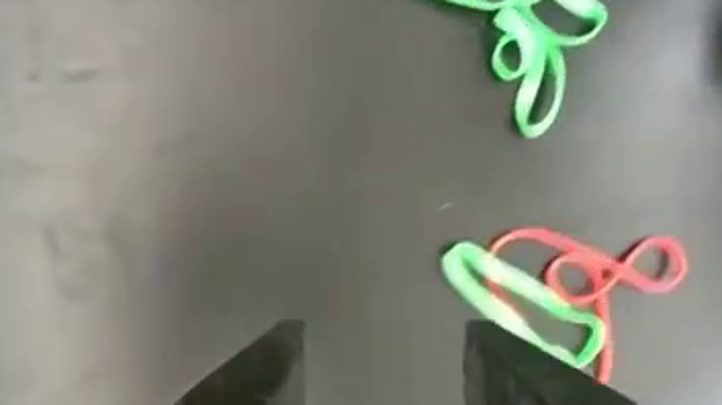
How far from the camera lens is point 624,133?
292 millimetres

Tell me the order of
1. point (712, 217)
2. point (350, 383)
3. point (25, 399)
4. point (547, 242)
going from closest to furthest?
point (25, 399)
point (350, 383)
point (547, 242)
point (712, 217)

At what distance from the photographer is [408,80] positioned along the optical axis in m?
0.266

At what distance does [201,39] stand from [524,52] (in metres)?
0.127

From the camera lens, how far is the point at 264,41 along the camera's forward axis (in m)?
0.252

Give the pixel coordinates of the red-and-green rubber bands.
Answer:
(559, 287)

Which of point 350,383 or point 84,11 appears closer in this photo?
point 84,11

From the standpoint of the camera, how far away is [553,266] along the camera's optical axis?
0.914ft

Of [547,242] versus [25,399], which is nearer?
[25,399]

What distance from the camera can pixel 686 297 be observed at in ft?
0.980

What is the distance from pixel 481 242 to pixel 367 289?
2.02 inches

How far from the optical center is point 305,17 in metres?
0.256

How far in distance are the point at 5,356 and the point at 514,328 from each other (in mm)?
196

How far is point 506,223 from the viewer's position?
27.6 cm

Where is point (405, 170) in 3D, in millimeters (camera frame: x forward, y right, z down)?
(265, 17, -12)

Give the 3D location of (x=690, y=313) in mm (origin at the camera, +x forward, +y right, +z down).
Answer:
(299, 143, 49)

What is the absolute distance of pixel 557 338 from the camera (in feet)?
0.922

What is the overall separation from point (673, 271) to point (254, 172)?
0.612ft
